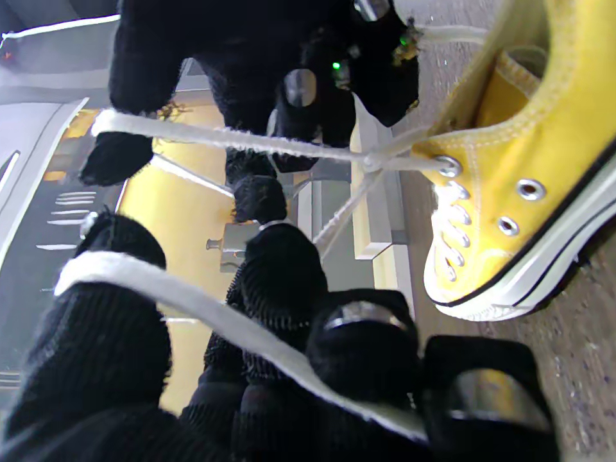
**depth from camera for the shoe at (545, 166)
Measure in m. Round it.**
0.11 metres

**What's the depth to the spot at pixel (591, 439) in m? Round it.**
0.15 metres

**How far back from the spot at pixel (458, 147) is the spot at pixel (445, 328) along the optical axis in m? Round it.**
0.20 metres

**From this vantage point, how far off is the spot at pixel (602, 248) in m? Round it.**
0.14 metres

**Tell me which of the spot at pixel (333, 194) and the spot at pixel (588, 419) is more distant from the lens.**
the spot at pixel (333, 194)

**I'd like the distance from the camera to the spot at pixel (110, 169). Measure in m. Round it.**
0.14 metres

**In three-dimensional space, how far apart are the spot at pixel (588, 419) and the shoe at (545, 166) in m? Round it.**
0.12 metres

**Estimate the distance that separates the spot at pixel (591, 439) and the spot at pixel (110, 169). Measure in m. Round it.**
0.23 metres

